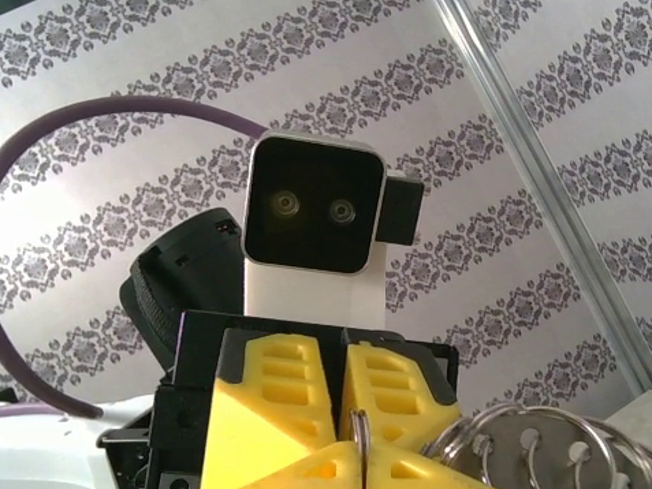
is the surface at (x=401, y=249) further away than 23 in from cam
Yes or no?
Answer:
yes
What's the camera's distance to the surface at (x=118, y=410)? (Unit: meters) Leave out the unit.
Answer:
0.33
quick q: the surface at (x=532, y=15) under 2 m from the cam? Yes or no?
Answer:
yes
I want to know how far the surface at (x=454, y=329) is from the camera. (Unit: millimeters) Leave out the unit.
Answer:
824
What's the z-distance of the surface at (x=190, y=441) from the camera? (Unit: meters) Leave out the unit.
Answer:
0.17
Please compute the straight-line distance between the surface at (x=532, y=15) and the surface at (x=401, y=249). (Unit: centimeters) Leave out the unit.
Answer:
37
